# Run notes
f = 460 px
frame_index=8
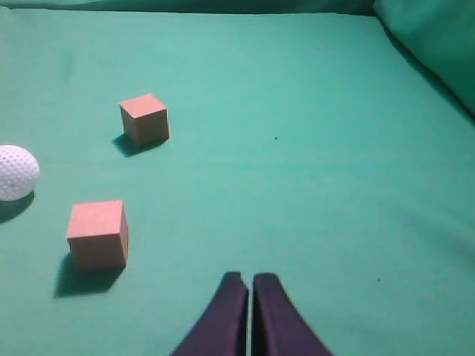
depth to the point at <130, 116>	38.5 cm
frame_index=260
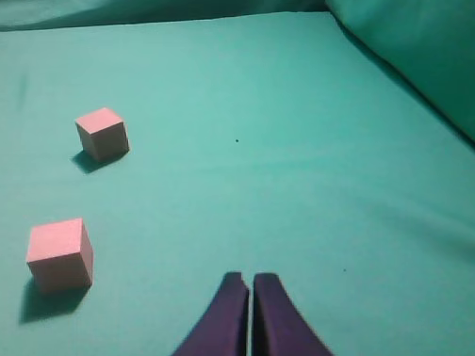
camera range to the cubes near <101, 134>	38.3 cm
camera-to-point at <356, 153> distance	38.1 cm
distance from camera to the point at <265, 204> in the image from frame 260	34.0 cm
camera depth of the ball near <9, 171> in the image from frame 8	32.1 cm
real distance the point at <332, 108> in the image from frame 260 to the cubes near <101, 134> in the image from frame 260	21.4 cm
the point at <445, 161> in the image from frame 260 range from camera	36.4 cm
